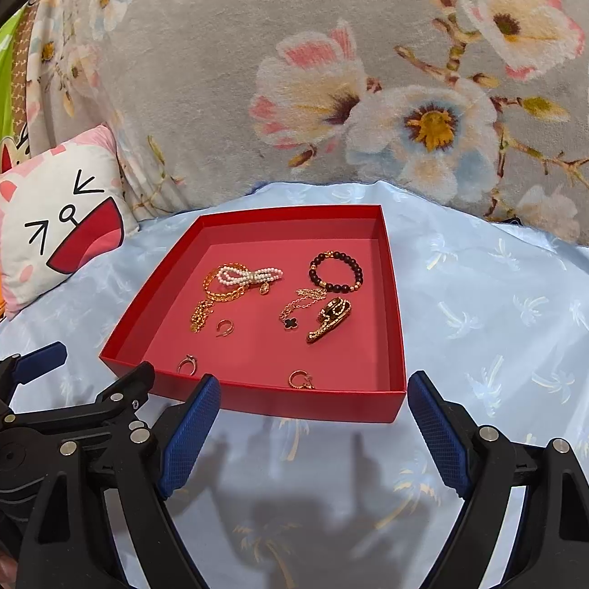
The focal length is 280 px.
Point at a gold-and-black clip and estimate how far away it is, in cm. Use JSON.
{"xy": [329, 319], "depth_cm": 24.9}
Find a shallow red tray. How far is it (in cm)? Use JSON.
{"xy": [294, 400], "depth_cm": 16.9}
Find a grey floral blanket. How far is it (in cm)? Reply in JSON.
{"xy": [403, 113], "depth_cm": 28.9}
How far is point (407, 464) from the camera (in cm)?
15.9
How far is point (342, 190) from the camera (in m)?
0.40
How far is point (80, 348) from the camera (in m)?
0.26
